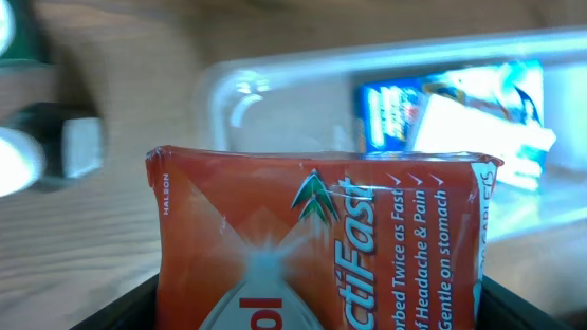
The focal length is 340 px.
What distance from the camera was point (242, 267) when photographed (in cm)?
7.4

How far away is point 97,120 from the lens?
10.09 inches

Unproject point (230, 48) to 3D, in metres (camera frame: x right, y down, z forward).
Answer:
(-0.049, -0.090, 0.268)

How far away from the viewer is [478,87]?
0.922 ft

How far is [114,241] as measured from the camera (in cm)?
27.3

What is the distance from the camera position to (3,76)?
0.24 m

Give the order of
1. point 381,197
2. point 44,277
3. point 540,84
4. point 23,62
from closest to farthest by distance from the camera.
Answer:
point 381,197, point 23,62, point 44,277, point 540,84

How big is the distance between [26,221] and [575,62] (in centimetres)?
50.9

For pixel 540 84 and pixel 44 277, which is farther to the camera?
pixel 540 84

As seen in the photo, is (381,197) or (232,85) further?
(232,85)

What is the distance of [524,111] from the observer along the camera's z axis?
0.29 metres

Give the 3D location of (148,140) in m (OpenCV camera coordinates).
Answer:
(-0.110, -0.019, 0.267)

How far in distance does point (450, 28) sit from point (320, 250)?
0.985 feet

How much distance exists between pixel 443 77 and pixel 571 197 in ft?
0.75

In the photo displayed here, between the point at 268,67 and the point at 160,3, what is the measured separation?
0.293 ft

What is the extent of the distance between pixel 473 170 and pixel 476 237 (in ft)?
0.05

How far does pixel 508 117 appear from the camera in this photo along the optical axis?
0.29 meters

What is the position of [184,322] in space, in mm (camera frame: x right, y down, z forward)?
(-23, 33, 74)

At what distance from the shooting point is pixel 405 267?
0.239ft

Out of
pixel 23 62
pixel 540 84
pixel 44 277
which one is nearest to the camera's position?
pixel 23 62

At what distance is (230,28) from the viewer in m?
0.27

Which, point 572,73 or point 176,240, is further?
point 572,73

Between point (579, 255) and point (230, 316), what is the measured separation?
464 mm
